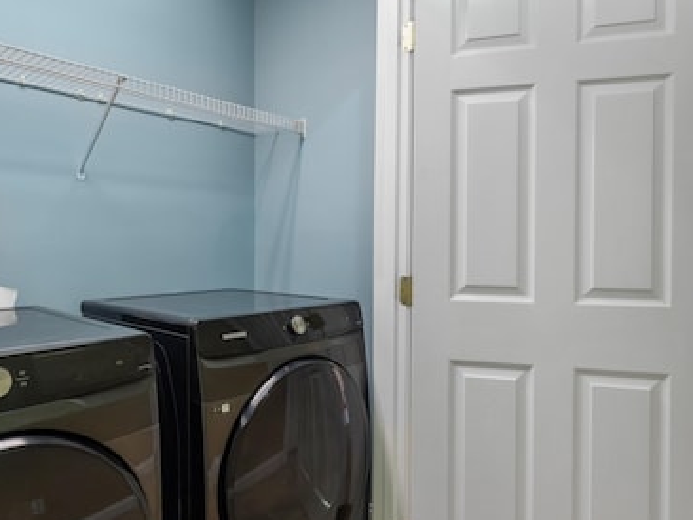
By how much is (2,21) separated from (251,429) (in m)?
1.36

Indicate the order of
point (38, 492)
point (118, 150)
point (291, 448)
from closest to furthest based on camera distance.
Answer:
point (38, 492) → point (291, 448) → point (118, 150)

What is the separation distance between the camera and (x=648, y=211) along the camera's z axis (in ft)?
5.23

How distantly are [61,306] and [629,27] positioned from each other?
181cm

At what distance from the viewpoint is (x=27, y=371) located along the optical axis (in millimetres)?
886

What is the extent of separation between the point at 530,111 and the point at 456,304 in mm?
578

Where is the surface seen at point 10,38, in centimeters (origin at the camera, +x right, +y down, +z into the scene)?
(-99, -65, 152)

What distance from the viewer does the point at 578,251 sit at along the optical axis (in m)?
1.63

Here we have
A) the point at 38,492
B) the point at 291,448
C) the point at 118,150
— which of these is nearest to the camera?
the point at 38,492

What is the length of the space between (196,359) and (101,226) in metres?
0.75

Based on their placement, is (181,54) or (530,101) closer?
(530,101)

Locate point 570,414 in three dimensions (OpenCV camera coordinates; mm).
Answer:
(592, 419, 1633)

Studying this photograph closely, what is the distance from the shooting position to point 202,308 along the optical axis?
1.55 m

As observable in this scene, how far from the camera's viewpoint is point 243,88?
2.31 metres

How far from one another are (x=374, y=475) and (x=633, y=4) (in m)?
1.53

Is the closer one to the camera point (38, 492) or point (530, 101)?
point (38, 492)

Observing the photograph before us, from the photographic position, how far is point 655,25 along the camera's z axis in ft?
5.17

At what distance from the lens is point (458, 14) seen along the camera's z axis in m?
1.67

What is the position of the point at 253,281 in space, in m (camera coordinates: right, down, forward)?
(-0.41, 0.09, 2.35)

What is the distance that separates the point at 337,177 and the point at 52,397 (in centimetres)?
142

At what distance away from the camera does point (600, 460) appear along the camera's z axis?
5.35 feet

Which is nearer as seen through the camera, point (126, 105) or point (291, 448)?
point (291, 448)

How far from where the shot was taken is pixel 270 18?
2322 millimetres
